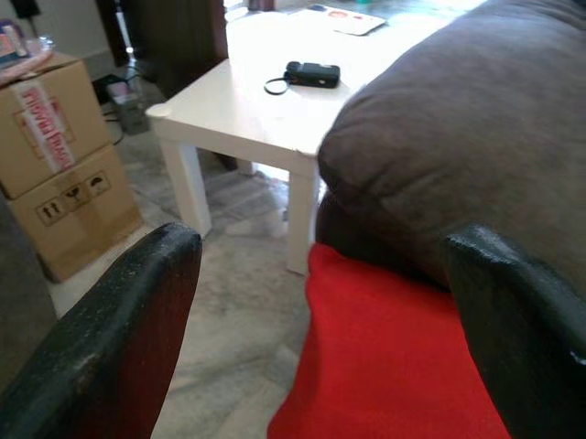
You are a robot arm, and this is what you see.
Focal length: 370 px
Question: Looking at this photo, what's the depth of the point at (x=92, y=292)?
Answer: roughly 6.7 centimetres

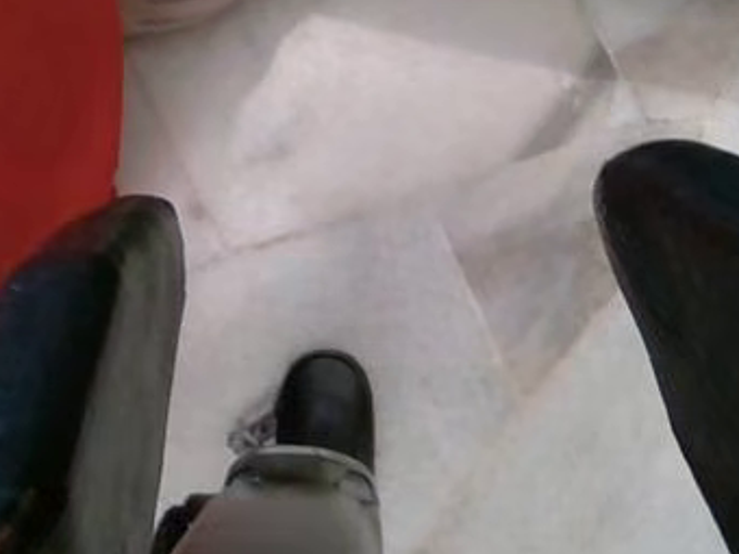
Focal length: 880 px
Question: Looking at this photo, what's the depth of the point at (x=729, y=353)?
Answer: roughly 8.0 centimetres

